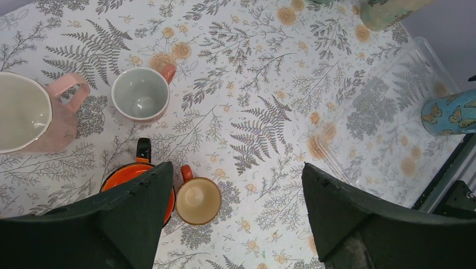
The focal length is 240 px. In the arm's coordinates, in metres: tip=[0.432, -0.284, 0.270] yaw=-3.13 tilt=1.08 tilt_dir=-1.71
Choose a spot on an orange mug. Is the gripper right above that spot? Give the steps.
Orange mug: at (198, 193)
Going straight down, the gripper lands at: (198, 175)
Offset right in the picture ≈ 0.003 m
Offset up in the picture ≈ -0.025 m
Picture right, in the arm's axes = (cos(yaw), sin(yaw)) = (cos(-3.13), sin(-3.13)) = (-1.000, -0.012)
Picture up, in the arm's axes = (-sin(yaw), cos(yaw)) = (0.012, -1.000)
Move = offset right × picture right + offset up × picture up = 0.003 × (-1.000, -0.012) + (-0.025) × (0.012, -1.000) = (-0.003, 0.025) m
New position = tip + move = (0.432, -0.284) + (-0.003, 0.025) = (0.429, -0.259) m
Length of the move = √((-0.003)² + 0.025²) = 0.025 m
Lined up (within 0.02 m)? 0.025 ≥ 0.02, so no
